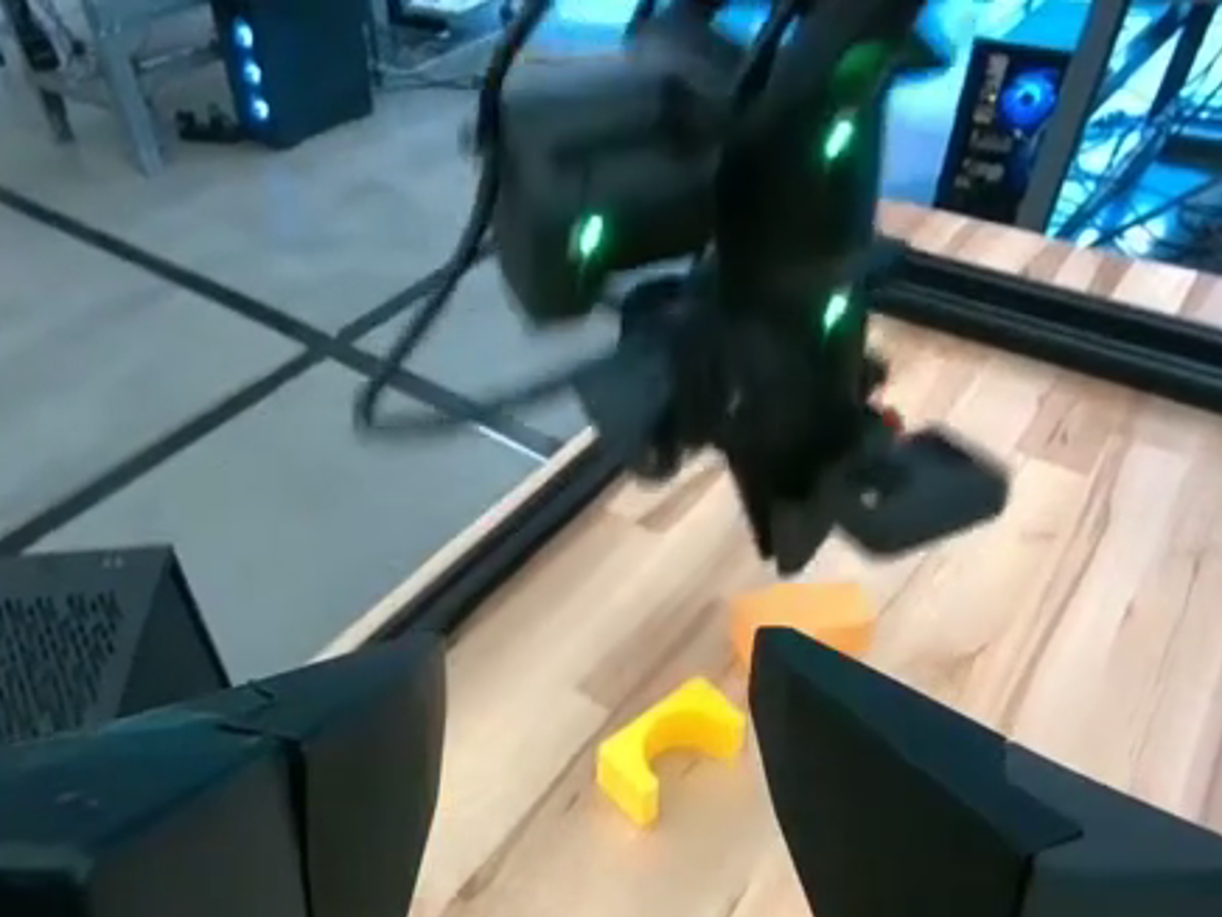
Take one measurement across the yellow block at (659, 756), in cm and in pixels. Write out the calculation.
Actual size ≈ 6.8 cm
Endpoints: (608, 798), (729, 701)
Apparent size = sqrt((729 - 608)^2 + (798 - 701)^2) = 155 px
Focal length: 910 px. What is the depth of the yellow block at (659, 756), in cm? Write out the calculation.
Distance from the camera = focal length * actual size / apparent size = 910 * 6.8 / 155 = 39.9 cm
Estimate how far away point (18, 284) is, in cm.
267.3
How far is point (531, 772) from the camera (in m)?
0.418
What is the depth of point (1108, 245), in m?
2.296
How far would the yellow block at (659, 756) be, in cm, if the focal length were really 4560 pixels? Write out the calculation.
Distance from the camera = focal length * actual size / apparent size = 4560 * 6.8 / 155 = 200.1 cm
